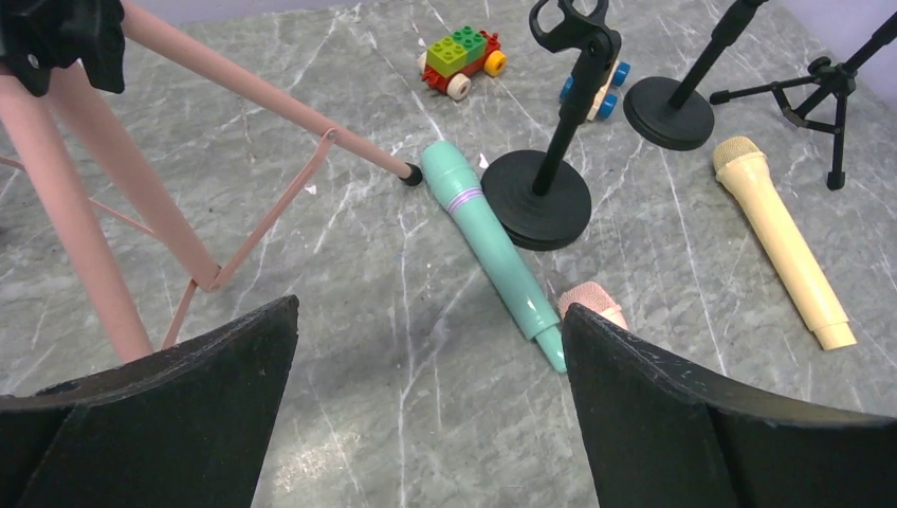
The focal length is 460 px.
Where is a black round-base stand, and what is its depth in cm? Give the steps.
Location: (543, 219)
Edges: (511, 152), (568, 244)
Size in the image = √((568 − 511)² + (244 − 152)²) = 108 px
Real size ≈ 11.3 cm
Distance from the camera = focal length × real size ÷ size in the image = 460 × 11.3 ÷ 108 = 48.1 cm
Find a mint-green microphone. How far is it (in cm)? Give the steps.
Location: (450, 175)
Edges: (484, 267), (516, 248)
Size in the image = √((516 − 484)² + (267 − 248)²) = 37 px
Real size ≈ 3.3 cm
Distance from the camera = focal length × real size ÷ size in the image = 460 × 3.3 ÷ 37 = 41.0 cm
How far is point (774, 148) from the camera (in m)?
0.556
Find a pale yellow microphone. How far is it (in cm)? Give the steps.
Location: (739, 159)
Edges: (727, 141), (833, 348)
Size in the image = √((833 − 727)² + (348 − 141)²) = 233 px
Real size ≈ 22.9 cm
Distance from the camera = focal length × real size ÷ size in the image = 460 × 22.9 ÷ 233 = 45.2 cm
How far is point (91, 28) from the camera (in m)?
0.156
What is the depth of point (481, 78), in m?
0.543
